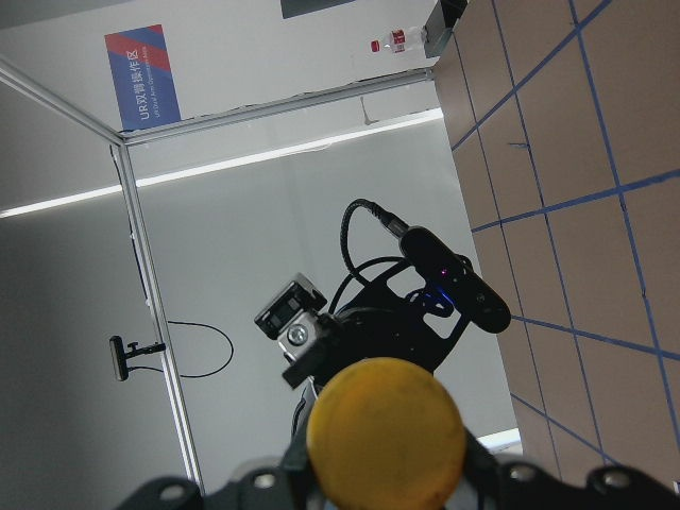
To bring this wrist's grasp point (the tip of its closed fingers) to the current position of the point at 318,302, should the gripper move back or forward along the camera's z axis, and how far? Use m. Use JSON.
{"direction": "forward", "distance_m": 0.162}

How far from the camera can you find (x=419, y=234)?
1.158 feet

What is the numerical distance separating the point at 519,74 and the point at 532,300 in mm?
479

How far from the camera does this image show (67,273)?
93.78 inches

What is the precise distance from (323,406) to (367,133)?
7.938ft

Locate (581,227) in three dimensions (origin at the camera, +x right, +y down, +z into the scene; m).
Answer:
(0.403, -0.048, 0.827)

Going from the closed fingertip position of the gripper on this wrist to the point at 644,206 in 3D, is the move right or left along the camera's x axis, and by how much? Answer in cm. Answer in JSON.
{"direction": "right", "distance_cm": 39.3}

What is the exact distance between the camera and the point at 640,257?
68.9 centimetres

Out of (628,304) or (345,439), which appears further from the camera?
(628,304)

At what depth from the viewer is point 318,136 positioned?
8.037ft

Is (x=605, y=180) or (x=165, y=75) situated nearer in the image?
(x=605, y=180)

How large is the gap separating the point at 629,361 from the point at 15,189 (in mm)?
2599

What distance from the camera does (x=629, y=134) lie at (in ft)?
2.145

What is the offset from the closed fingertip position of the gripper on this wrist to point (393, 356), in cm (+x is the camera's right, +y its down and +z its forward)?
(2.4, 1.1, 17.8)

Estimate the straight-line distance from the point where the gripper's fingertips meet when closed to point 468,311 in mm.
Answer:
199

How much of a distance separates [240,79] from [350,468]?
262.1 centimetres

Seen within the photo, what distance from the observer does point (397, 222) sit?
14.29 inches

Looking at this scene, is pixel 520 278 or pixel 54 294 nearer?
pixel 520 278

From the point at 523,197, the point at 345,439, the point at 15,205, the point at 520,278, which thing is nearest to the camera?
the point at 345,439

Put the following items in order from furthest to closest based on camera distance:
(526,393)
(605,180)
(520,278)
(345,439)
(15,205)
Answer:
(15,205)
(526,393)
(520,278)
(605,180)
(345,439)

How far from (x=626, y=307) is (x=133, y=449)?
237.8cm

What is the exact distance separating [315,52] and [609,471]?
8.676 ft

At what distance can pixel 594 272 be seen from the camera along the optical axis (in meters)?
0.816

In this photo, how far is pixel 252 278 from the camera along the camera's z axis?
2464 mm

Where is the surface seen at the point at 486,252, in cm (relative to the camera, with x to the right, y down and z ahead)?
(38.9, -1.2, 132.6)

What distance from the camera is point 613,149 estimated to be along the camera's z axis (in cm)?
69.3

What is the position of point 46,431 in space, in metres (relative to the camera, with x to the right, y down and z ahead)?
(-1.447, 0.859, 2.406)
